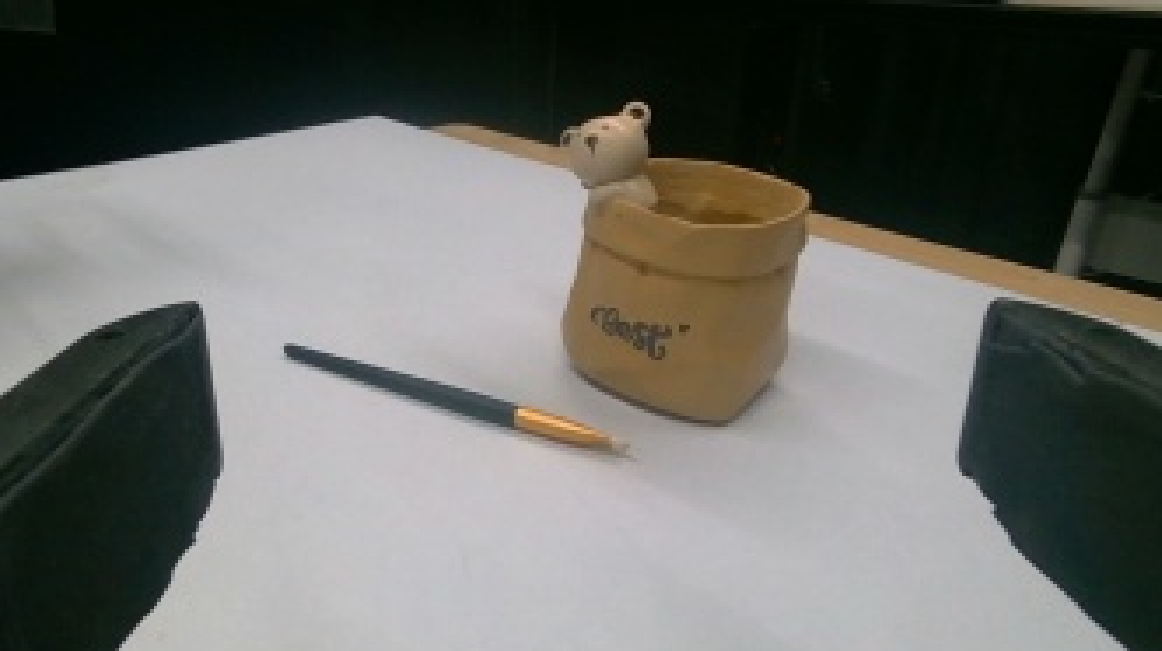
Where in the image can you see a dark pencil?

[453, 397]

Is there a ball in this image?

no

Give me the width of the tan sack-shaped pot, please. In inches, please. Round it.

3

